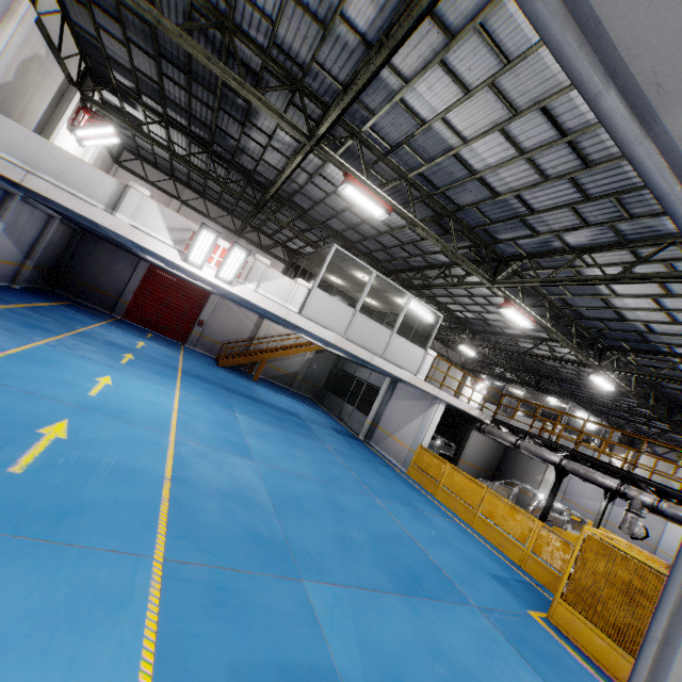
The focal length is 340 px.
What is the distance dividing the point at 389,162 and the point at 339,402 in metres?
16.5

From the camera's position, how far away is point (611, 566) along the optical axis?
7.22 meters

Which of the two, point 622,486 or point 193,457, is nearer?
point 193,457

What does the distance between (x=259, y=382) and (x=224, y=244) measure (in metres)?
12.3

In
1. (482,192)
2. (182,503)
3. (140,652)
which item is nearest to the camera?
(140,652)

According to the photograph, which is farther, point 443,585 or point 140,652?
point 443,585

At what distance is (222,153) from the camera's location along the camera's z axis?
48.4ft

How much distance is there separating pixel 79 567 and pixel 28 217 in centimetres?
1618

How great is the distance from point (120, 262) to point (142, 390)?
14.2 metres

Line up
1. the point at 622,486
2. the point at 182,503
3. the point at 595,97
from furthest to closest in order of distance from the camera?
the point at 622,486 → the point at 182,503 → the point at 595,97

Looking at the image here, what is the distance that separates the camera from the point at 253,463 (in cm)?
848

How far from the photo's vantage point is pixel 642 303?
1106cm

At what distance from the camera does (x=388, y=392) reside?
19266 millimetres

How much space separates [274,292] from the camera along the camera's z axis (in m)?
12.2

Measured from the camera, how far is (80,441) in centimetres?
584

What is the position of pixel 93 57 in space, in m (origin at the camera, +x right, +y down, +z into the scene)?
(-8.78, -10.06, 12.08)

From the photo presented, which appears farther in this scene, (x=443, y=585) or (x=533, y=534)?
(x=533, y=534)

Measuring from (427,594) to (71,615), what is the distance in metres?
5.62

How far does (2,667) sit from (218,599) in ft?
6.34

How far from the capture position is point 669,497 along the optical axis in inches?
485

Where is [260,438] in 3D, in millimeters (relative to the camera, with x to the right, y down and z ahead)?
(-2520, 3054, 10680)

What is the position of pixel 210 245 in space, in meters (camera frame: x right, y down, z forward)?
(-3.98, -2.91, 10.40)

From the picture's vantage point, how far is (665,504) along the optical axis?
10.5 m
